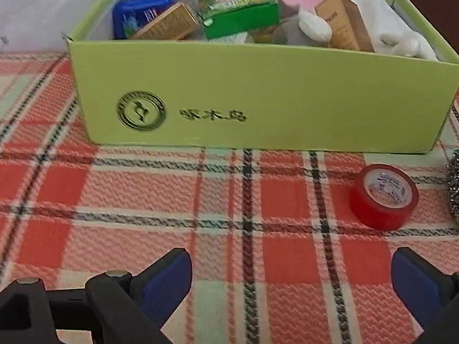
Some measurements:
### Is a small rightward camera yaw a good way to centre the red tape roll?
yes

### If the red tape roll were pushed to the right in the image, would it end up nearer the photo's centre?
no

